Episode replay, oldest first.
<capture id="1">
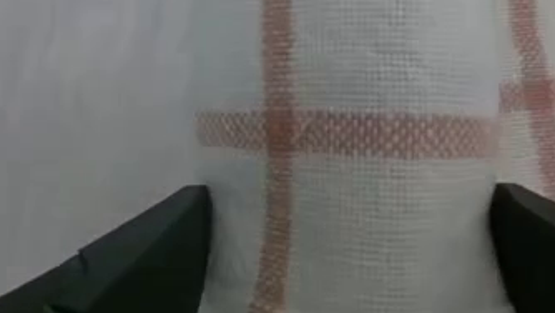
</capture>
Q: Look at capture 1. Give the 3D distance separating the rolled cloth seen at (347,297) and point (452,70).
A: 4.6cm
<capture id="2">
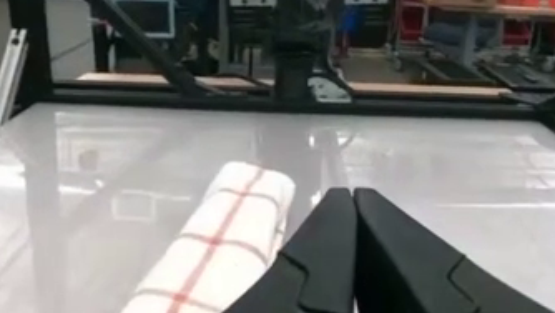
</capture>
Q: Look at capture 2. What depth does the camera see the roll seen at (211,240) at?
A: 37.2cm
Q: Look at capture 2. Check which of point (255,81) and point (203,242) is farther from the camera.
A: point (255,81)
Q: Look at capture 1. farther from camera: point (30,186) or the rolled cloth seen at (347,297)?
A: point (30,186)
